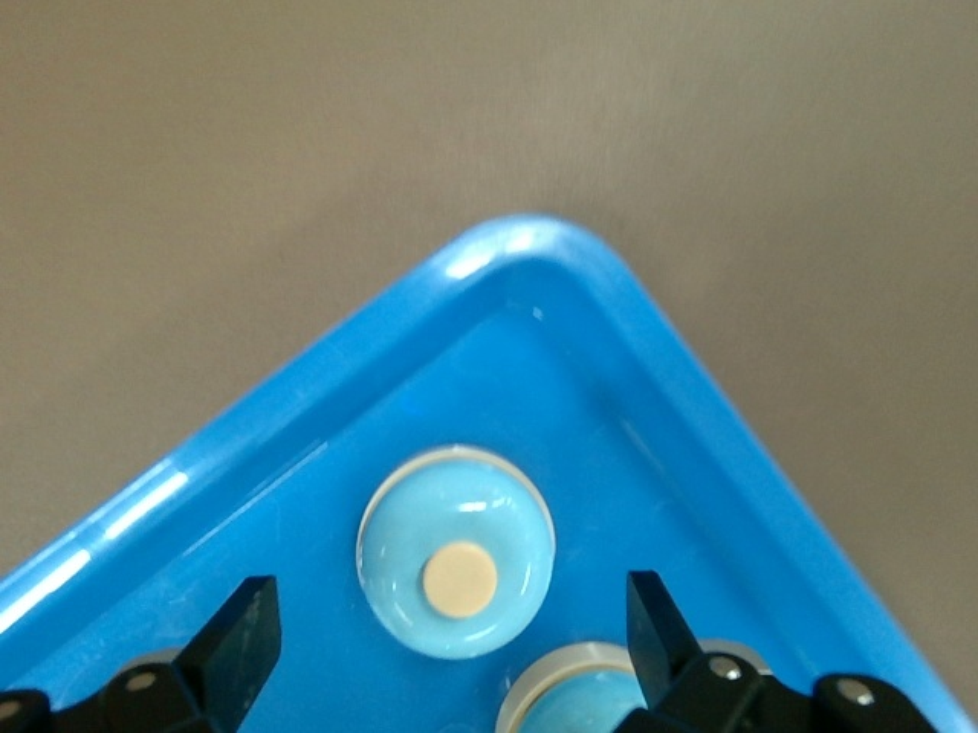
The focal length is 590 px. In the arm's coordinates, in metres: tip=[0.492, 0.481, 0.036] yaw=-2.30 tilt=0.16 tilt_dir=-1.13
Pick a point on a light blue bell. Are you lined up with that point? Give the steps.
Light blue bell: pixel (457, 571)
Where the gripper would land: (453, 582)
Offset right in the image: about 0.002 m
Offset up in the image: about 0.003 m
Image right, in the arm's axes = (cos(yaw), sin(yaw)) = (cos(-2.30), sin(-2.30)) = (-0.666, -0.746)
Image up, in the arm's axes = (-sin(yaw), cos(yaw)) = (0.746, -0.666)
Move = offset right * image right + offset up * image up = 0.002 * (-0.666, -0.746) + 0.003 * (0.746, -0.666) = (0.001, -0.003) m
Target = tip + move = (0.492, 0.481) + (0.001, -0.003) = (0.493, 0.478) m
Distance to move = sqrt(0.001^2 + (-0.003)^2) = 0.003 m
Lined up (within 0.02 m)? 0.003 < 0.02, so yes
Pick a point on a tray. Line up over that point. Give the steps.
Tray: pixel (520, 246)
Where the gripper would land: (453, 582)
Offset right in the image: about 0.022 m
Offset up in the image: about 0.096 m
Image right, in the arm's axes = (cos(yaw), sin(yaw)) = (cos(-2.30), sin(-2.30)) = (-0.666, -0.746)
Image up, in the arm's axes = (-sin(yaw), cos(yaw)) = (0.746, -0.666)
Move = offset right * image right + offset up * image up = 0.022 * (-0.666, -0.746) + 0.096 * (0.746, -0.666) = (0.057, -0.080) m
Target = tip + move = (0.492, 0.481) + (0.057, -0.080) = (0.549, 0.401) m
Distance to move = sqrt(0.057^2 + (-0.080)^2) = 0.098 m
Already lined up (within 0.02 m)? 0.098 >= 0.02, so no
